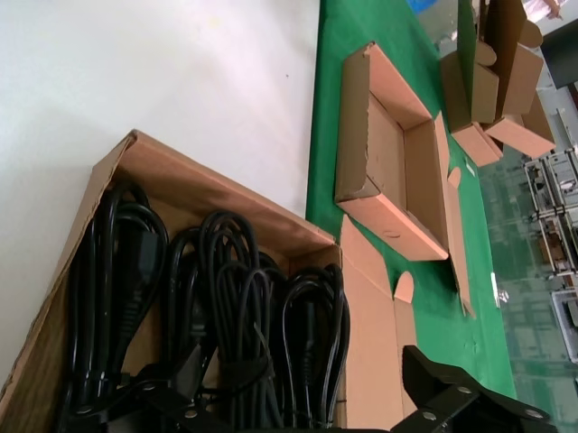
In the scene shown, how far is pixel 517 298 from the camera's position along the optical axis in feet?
10.565

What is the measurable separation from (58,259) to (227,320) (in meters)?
0.099

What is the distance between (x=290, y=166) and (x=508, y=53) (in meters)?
0.595

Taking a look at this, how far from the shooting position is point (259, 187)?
0.329 meters

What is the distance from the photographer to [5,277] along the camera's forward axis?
0.175 meters

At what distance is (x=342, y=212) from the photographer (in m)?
0.398

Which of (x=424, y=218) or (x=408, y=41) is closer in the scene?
(x=424, y=218)

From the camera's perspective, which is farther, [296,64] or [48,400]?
[296,64]

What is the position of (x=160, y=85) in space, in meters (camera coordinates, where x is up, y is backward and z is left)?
(0.105, -0.278, 0.103)

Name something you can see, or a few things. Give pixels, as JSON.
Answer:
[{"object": "cord bundles", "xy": [235, 299]}]

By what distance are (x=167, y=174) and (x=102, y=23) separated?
13.8 cm

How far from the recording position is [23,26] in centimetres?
21.4

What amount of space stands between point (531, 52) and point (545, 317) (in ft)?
13.046

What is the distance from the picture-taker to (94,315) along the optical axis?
6.78 inches

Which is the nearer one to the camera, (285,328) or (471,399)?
(471,399)

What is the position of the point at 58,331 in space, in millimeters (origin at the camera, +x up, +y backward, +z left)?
(-57, -174, 115)

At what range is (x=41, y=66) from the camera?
21.5 centimetres

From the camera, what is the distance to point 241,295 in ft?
0.683
